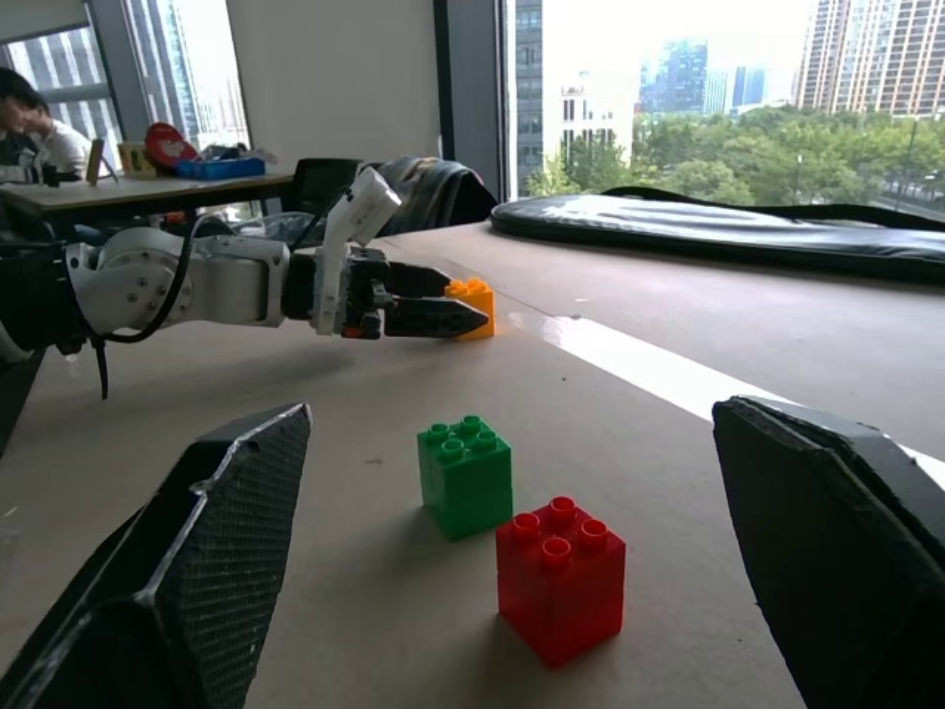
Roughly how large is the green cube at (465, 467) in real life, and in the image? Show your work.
Physical size ~ 4.7 cm
Opposite edges: (461, 422), (471, 534)
Size in pixels = sqrt((471 - 461)**2 + (534 - 422)**2) = 112 px
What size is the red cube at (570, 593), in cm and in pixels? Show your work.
Physical size ~ 4.6 cm
Opposite edges: (525, 512), (597, 641)
Size in pixels = sqrt((597 - 525)**2 + (641 - 512)**2) = 148 px
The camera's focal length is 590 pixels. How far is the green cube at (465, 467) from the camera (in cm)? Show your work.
Depth = focal length * physical size / size in pixels = 590 * 4.7 / 112 = 24.8 cm
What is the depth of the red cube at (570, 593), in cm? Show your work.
Depth = focal length * physical size / size in pixels = 590 * 4.6 / 148 = 18.3 cm
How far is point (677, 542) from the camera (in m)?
0.228
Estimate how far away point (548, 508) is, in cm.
20.0
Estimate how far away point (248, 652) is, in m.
0.075
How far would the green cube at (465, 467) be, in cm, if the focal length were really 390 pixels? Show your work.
Depth = focal length * physical size / size in pixels = 390 * 4.7 / 112 = 16.4 cm
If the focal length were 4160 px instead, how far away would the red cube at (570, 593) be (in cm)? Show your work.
Depth = focal length * physical size / size in pixels = 4160 * 4.6 / 148 = 129.3 cm
